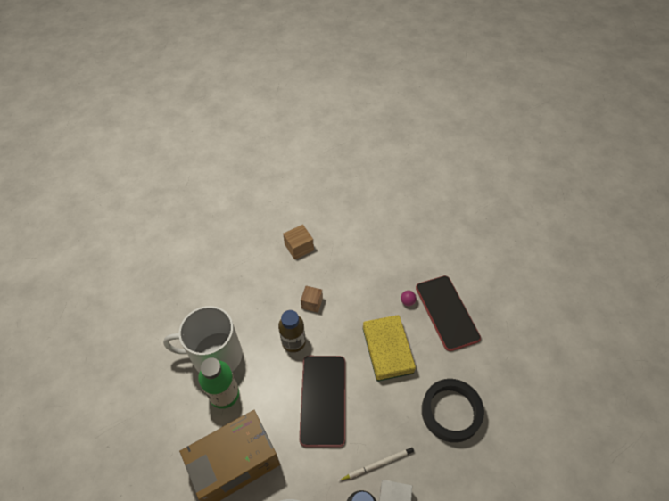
Q: From where this photo was taken, how far away is point <186, 168>? I need it in cm.
A: 123 cm
Q: Estimate how far from the lens the bottle at <218, 383> is. I need it in cm.
A: 84 cm
Q: Distance of the phone at <448, 313> relative to the bottle at <218, 383>? I need it in cm.
A: 44 cm
Q: Okay, the phone at <448, 313> versus point <75, 17>: which one's closer to the camera?
A: the phone at <448, 313>
Q: How distant is the mug at <207, 338> from point <17, 28>? I need it in cm.
A: 121 cm
Q: What's the camera depth reading for the mug at <207, 338>? I need it in cm.
A: 98 cm
Q: Camera distance of point <436, 290>? I need it in cm.
A: 103 cm
Q: depth from camera for point <211, 337>
I need it in cm.
A: 98 cm
